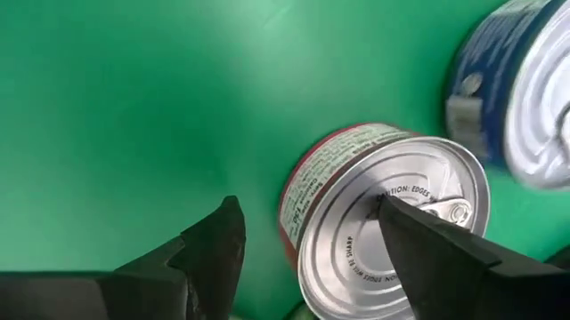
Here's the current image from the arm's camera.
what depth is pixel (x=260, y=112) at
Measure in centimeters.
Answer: 11.5
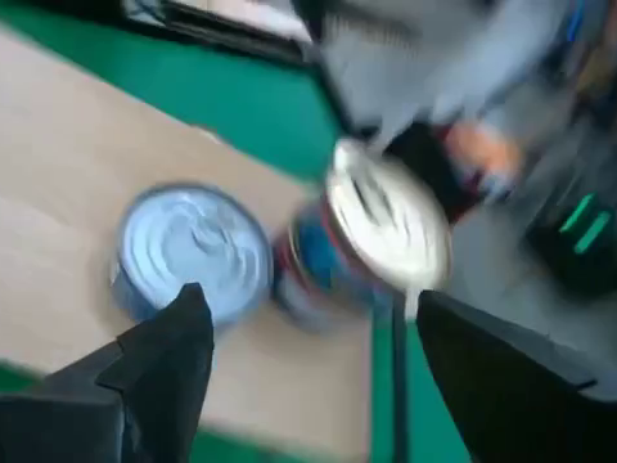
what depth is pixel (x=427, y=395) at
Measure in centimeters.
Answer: 50.6
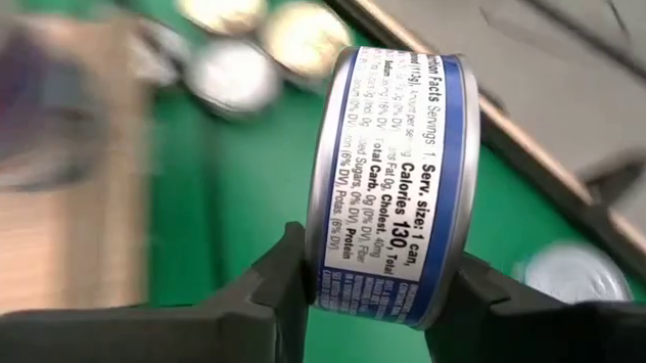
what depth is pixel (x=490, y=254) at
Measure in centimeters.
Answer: 31.9
